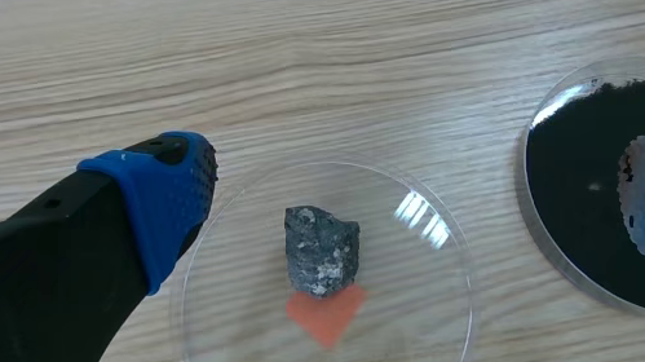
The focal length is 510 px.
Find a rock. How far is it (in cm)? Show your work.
Position in the image: (321, 242)
Endpoints: (321, 210), (321, 296)
Size in pixels = 296 - 210 = 86 px
Real size ≈ 2.7 cm
Depth = focal length * real size / size in pixels = 510 * 2.7 / 86 = 16.0 cm
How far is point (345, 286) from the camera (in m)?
0.17
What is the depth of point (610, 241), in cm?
17.1
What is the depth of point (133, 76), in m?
0.20
